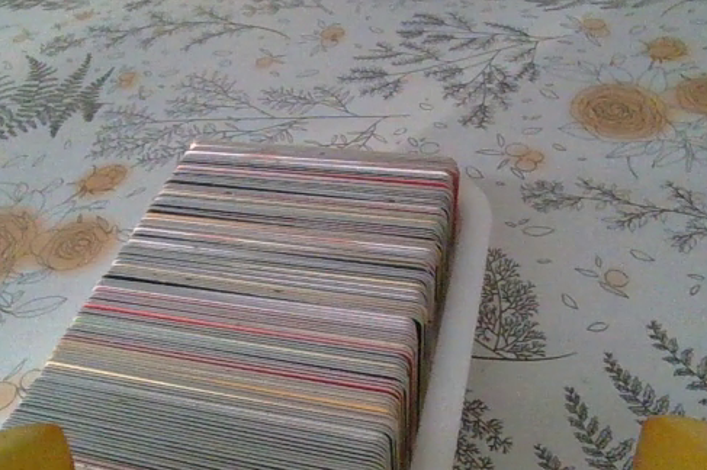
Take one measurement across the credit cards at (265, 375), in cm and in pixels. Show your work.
Physical size ≈ 8.6 cm
Opposite edges: (52, 358), (415, 388)
Size in pixels = √((415 - 52)² + (388 - 358)²) = 364 px
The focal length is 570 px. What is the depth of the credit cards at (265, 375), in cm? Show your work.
Distance from the camera = focal length · physical size / size in pixels = 570 · 8.6 / 364 = 13.5 cm
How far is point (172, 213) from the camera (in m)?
0.161
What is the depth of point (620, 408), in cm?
16.6
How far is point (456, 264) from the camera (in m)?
0.154
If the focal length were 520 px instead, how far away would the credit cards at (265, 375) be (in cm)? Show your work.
Distance from the camera = focal length · physical size / size in pixels = 520 · 8.6 / 364 = 12.3 cm
